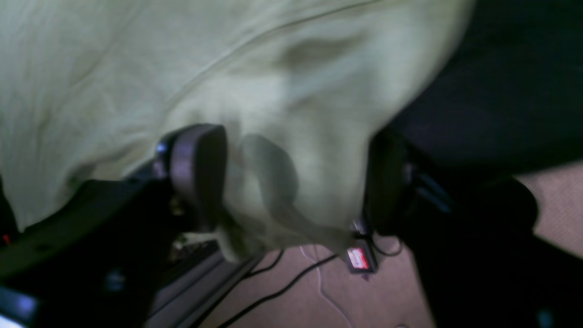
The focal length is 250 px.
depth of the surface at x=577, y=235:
52.3 cm
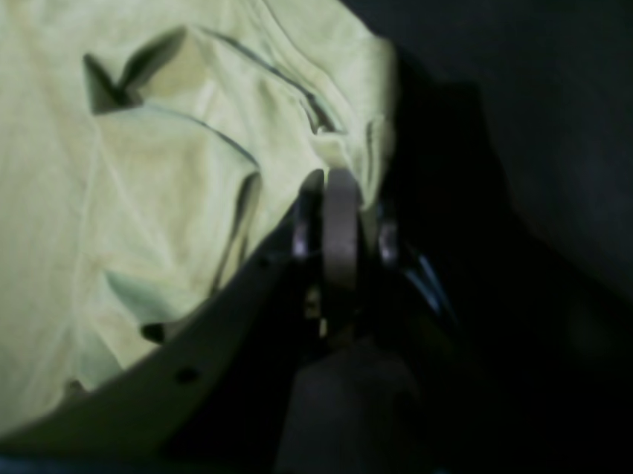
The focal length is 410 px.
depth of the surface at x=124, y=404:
5.5 cm
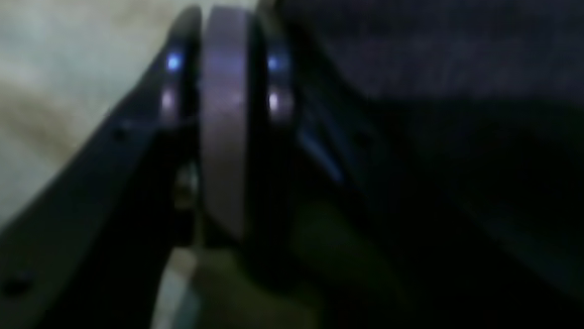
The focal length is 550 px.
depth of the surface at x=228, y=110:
8.7 cm
